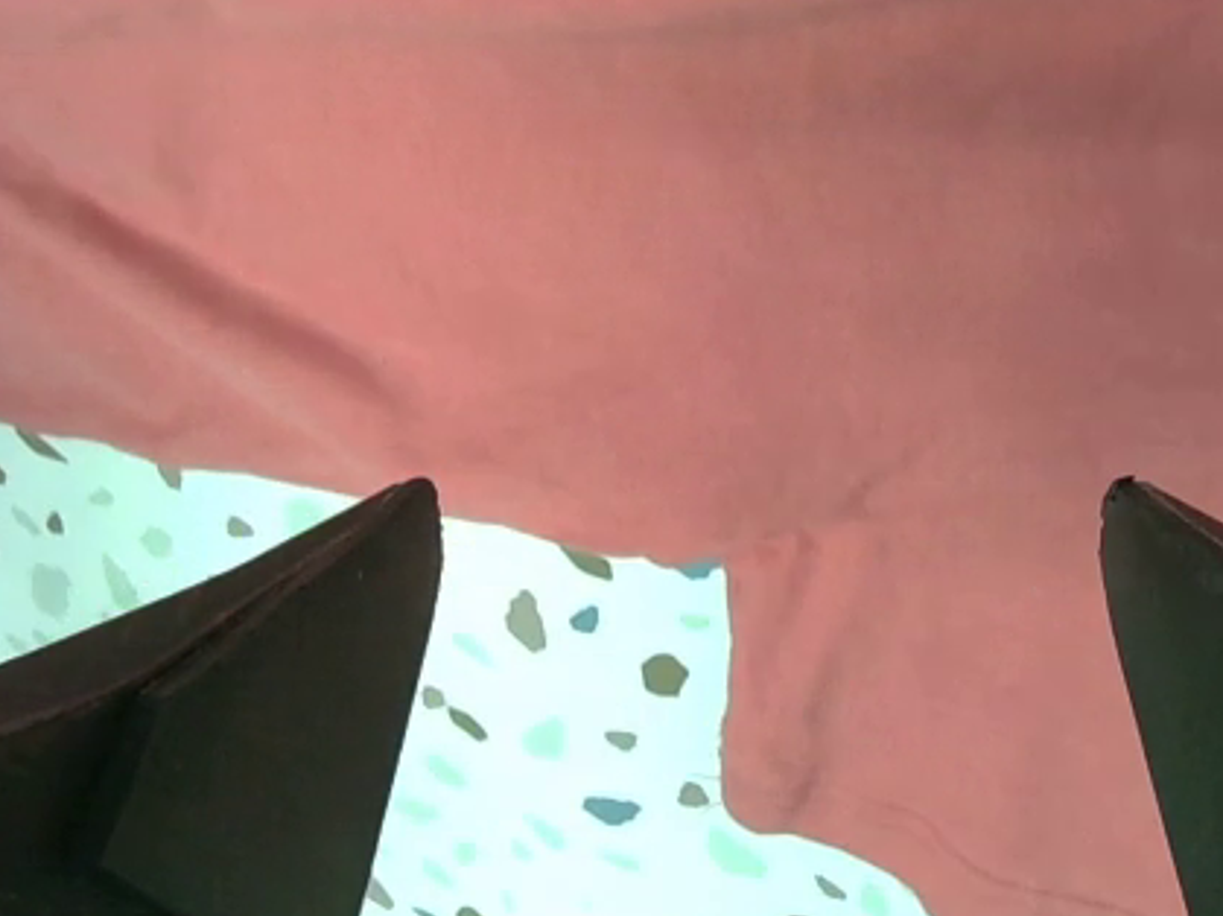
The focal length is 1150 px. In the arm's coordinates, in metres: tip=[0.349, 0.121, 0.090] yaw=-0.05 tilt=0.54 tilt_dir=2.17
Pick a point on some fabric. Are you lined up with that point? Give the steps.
Fabric: at (792, 118)
Spot straight below the gripper: (918, 293)
Error right in the image: about -0.025 m
Error up in the image: about 0.032 m
Image right, in the arm's axes = (cos(yaw), sin(yaw)) = (cos(-0.05), sin(-0.05)) = (0.999, -0.050)
Image up, in the arm's axes = (-sin(yaw), cos(yaw)) = (0.050, 0.999)
Move = error right * image right + error up * image up = -0.025 * (0.999, -0.050) + 0.032 * (0.050, 0.999) = (-0.023, 0.033) m
New position = tip + move = (0.349, 0.121) + (-0.023, 0.033) = (0.326, 0.154) m
Distance to move = sqrt((-0.023)^2 + 0.033^2) = 0.040 m
Lined up (within 0.02 m)? 0.040 >= 0.02, so no
